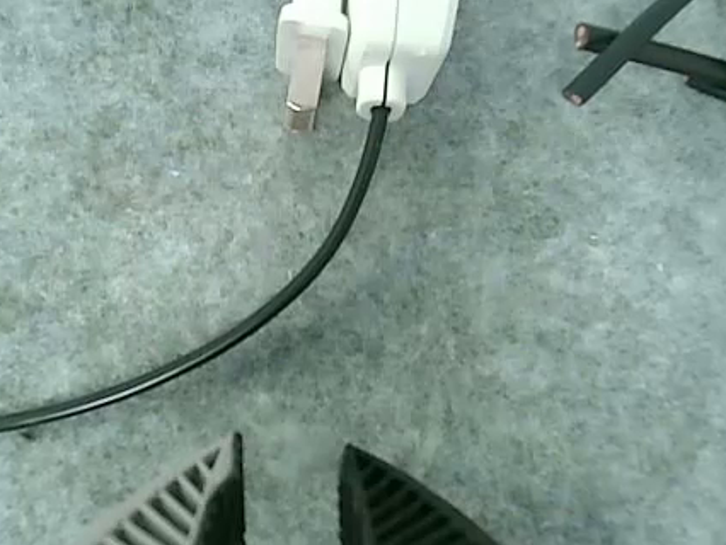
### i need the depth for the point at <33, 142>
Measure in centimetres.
14.3 centimetres.

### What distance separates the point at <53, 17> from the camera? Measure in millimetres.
150 millimetres.

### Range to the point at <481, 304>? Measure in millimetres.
143 millimetres.

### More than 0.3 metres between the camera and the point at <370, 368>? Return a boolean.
False

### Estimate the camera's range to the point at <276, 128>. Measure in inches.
5.8 inches.

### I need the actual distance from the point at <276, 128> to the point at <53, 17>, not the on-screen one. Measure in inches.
1.9 inches.

